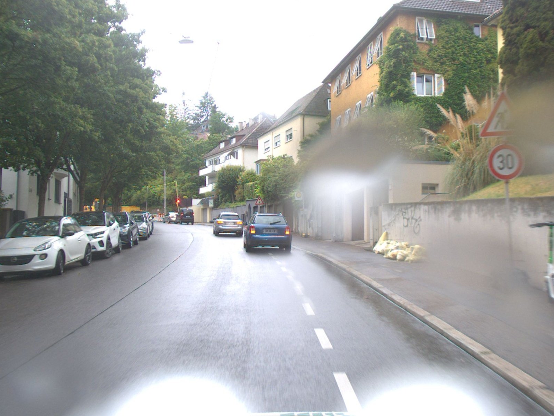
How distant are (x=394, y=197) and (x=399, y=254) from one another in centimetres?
570

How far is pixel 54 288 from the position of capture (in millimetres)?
11563

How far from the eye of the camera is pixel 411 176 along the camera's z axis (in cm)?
2125

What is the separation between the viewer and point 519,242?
394 inches

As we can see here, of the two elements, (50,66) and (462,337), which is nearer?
(462,337)

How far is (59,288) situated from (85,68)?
6.51 m

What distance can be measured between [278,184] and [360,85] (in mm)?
9272

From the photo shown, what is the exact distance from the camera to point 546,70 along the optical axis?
60.7 ft

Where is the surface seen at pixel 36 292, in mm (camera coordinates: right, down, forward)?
(-4776, 1595, 11264)

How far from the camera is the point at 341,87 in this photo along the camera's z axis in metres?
44.8

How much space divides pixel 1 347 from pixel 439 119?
30501mm

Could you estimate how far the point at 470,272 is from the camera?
11803mm

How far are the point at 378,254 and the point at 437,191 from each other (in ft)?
18.2

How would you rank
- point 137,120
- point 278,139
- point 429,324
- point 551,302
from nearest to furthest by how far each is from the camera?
point 429,324
point 551,302
point 137,120
point 278,139

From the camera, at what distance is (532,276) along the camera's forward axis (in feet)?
31.1

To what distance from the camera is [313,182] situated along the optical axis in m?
32.5

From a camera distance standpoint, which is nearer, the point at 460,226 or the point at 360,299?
the point at 360,299

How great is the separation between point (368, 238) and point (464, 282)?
14.0 m

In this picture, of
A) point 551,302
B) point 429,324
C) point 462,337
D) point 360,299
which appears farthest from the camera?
point 360,299

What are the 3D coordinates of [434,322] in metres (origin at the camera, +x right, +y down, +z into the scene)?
(2.08, 1.44, 7.34)

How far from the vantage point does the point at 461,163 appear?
18811 mm

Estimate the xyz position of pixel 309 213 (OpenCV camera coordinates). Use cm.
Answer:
(195, 28, 3376)

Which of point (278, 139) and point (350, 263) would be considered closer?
point (350, 263)
